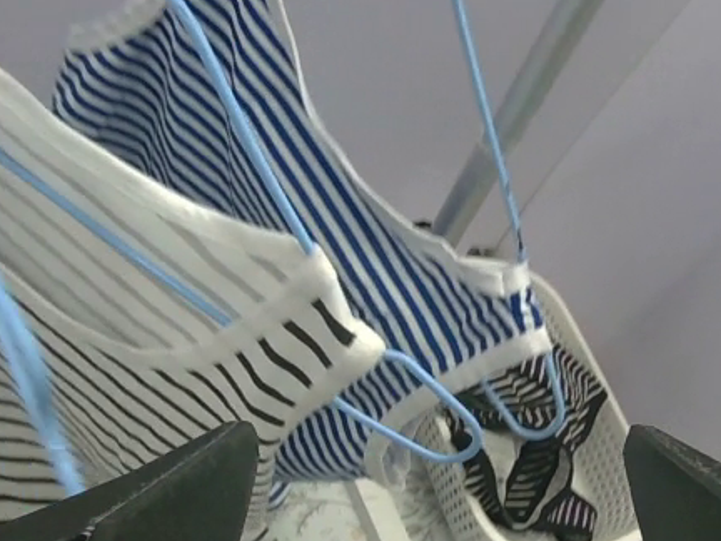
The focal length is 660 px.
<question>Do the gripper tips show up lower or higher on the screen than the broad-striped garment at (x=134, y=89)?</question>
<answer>Lower</answer>
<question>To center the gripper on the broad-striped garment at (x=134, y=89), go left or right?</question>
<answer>left</answer>
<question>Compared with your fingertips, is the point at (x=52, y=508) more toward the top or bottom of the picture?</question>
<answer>Bottom</answer>
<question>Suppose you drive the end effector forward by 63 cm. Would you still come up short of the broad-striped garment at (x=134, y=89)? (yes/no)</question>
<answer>No</answer>
